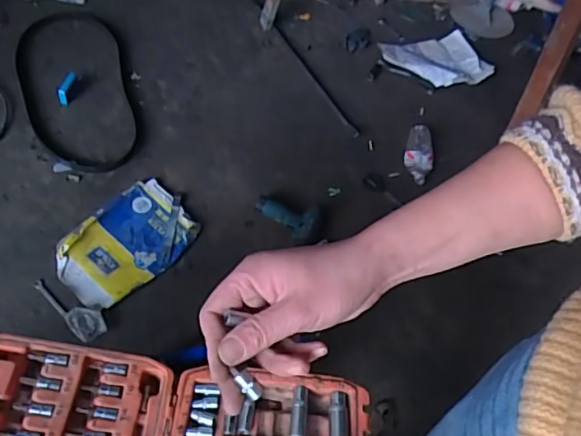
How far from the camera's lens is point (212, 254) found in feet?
4.471

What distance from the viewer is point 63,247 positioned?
1261 mm

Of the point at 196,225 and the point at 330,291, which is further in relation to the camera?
the point at 196,225

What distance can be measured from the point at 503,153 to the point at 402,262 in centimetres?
10.5

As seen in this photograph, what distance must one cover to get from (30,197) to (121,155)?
0.799 ft

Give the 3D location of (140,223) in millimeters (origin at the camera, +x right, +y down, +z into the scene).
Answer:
(-373, 13, 1350)

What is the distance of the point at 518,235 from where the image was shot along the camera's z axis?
1.253ft

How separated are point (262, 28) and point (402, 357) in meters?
1.058

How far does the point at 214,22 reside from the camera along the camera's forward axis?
1648 millimetres

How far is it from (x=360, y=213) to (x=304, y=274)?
1.158 metres

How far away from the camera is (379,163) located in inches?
63.92

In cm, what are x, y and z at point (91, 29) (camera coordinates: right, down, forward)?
(-55.7, -53.0, 152.3)

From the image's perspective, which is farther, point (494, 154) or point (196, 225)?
point (196, 225)

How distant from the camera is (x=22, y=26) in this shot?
1526 mm

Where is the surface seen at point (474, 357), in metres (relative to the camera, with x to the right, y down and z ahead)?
(0.449, 0.341, 1.326)

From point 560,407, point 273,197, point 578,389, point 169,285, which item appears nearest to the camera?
point 578,389

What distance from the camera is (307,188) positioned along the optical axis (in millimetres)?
1503

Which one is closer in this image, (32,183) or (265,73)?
(32,183)

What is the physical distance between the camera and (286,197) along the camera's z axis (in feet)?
4.831

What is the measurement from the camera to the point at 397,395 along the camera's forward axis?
129.8 cm

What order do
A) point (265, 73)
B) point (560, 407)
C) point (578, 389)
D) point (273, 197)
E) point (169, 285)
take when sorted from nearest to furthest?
1. point (578, 389)
2. point (560, 407)
3. point (169, 285)
4. point (273, 197)
5. point (265, 73)

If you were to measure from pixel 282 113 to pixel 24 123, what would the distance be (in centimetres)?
70.6

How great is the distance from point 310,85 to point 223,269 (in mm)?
682
